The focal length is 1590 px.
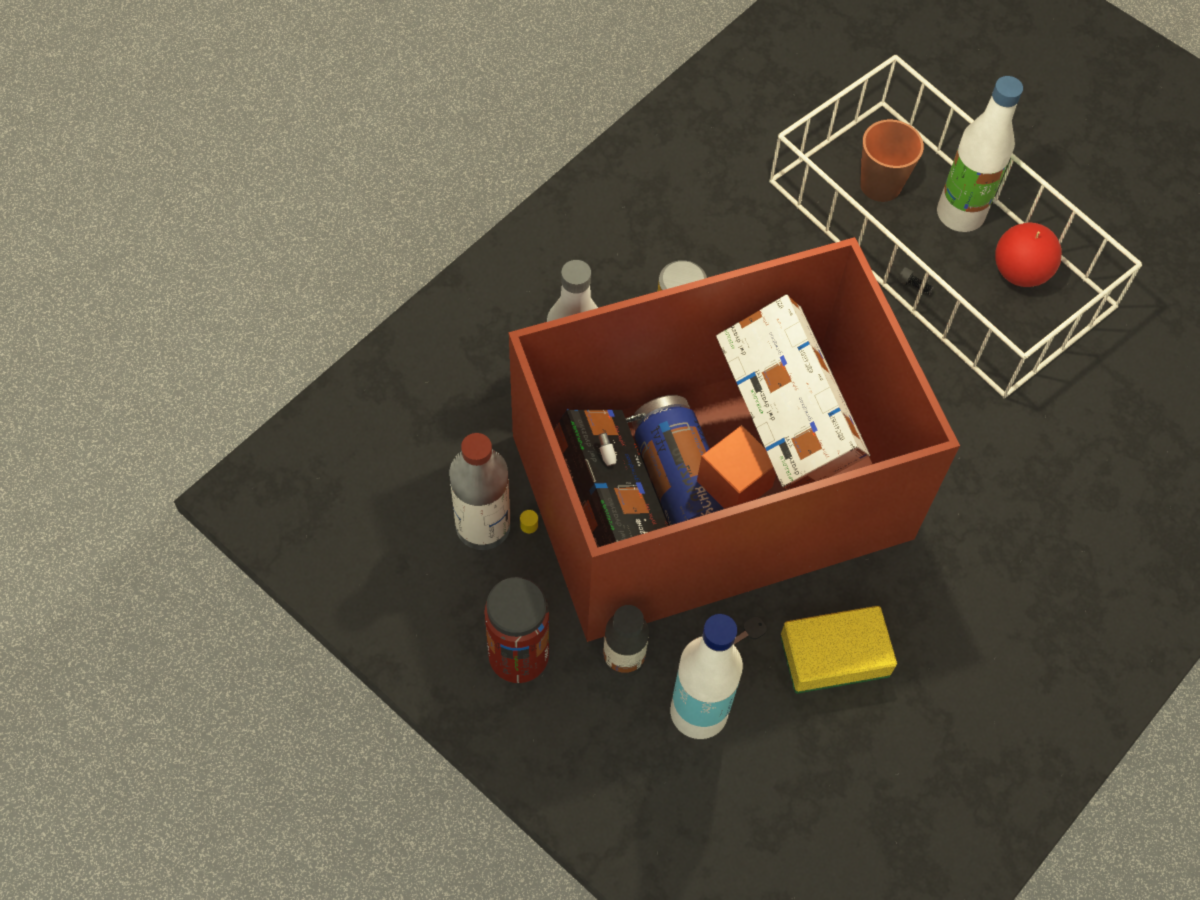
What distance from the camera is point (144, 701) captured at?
256.1cm

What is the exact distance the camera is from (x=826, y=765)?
1629 millimetres

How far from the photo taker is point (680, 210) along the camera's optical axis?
195.0cm

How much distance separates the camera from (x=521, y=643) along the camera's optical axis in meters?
1.555

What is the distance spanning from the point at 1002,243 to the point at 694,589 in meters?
0.585

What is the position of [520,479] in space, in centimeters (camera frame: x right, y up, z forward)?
(-8.8, -3.3, 177.2)

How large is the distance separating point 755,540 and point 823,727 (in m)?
0.218

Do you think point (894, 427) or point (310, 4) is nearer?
point (894, 427)

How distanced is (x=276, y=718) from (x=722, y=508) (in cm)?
114.6

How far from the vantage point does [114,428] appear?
9.153 feet

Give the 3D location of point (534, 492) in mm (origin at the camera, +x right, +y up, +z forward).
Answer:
(-72, -47, 1755)

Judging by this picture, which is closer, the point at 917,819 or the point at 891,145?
the point at 917,819

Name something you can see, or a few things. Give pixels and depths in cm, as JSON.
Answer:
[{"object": "sponge", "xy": [837, 649], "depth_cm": 164.8}]

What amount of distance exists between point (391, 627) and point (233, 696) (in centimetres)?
98.0

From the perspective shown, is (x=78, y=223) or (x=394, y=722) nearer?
(x=394, y=722)

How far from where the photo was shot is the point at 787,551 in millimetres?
1651

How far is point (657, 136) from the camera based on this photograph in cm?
200.2

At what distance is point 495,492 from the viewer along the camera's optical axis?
63.77 inches
